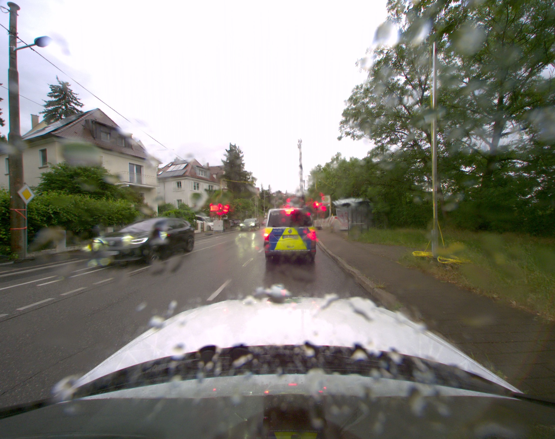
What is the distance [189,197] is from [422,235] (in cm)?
3303

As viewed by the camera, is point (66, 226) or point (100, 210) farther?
point (100, 210)

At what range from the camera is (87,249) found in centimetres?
1048

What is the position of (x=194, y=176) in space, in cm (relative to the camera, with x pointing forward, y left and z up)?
(3556, 1491, 700)

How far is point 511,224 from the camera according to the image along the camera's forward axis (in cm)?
1102

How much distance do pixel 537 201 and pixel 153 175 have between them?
3025 centimetres

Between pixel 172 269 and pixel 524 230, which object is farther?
pixel 524 230

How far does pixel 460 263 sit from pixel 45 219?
14.7m

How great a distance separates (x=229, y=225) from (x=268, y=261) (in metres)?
25.6

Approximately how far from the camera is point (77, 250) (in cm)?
997

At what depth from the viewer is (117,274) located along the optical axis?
5.84 metres

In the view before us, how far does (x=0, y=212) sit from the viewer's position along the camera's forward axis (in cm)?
748

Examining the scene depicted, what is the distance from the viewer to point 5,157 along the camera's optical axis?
1907 cm

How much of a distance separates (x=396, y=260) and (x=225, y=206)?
25699 millimetres

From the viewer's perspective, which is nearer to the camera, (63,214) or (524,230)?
(63,214)

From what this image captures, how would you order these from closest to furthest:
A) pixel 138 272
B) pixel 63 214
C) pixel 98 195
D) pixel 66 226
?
pixel 138 272
pixel 63 214
pixel 66 226
pixel 98 195

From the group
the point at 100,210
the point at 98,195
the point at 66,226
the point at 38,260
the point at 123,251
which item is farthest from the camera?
the point at 98,195

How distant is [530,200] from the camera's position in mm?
8959

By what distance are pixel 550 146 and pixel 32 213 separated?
65.3 feet

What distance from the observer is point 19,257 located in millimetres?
7668

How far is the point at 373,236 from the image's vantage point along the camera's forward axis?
1188 centimetres

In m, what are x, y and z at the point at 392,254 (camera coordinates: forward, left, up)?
(7.79, -4.16, -1.35)

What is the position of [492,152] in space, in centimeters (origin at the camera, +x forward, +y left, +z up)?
(1167, -1185, 364)
